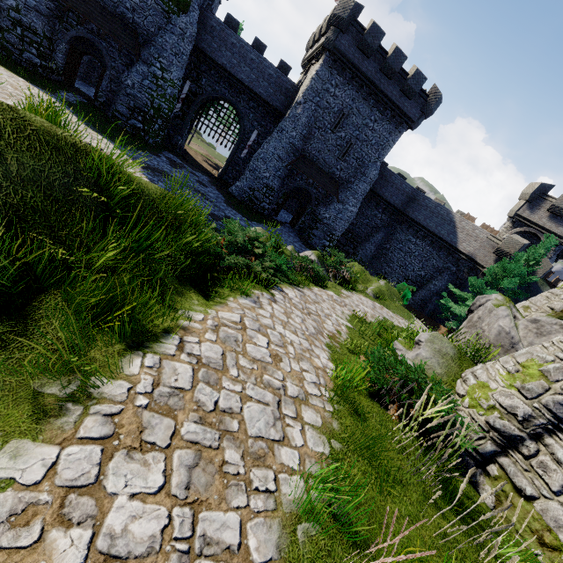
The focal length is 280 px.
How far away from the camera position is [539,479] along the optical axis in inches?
180

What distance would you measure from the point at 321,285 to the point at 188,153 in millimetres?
27575

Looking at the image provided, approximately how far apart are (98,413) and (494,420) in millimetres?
6224

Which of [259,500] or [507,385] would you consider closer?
[259,500]

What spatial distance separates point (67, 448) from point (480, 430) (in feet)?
20.7

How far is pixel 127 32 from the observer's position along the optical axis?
2044cm

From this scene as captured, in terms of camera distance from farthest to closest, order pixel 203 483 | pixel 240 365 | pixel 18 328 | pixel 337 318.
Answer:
pixel 337 318, pixel 240 365, pixel 18 328, pixel 203 483

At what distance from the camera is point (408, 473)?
371 cm

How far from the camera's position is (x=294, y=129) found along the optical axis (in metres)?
24.7

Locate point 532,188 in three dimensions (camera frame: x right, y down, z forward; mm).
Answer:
(24019, -8876, 26922)

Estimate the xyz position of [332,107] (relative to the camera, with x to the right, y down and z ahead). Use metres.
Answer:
(4.44, -15.27, 24.73)

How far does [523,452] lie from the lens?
4.84 m

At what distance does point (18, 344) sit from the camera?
8.15 feet

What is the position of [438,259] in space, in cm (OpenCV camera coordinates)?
(1587, -227, 2845)

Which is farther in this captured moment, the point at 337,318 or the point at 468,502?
the point at 337,318

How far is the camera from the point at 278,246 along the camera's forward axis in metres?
10.8

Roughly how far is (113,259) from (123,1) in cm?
2684

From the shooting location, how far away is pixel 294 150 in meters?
25.7

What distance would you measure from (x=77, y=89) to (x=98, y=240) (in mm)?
27973

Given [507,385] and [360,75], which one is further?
[360,75]

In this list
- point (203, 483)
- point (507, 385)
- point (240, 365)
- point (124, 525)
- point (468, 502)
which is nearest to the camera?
point (124, 525)

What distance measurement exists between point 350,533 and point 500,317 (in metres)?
7.05

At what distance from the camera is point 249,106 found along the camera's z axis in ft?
87.6
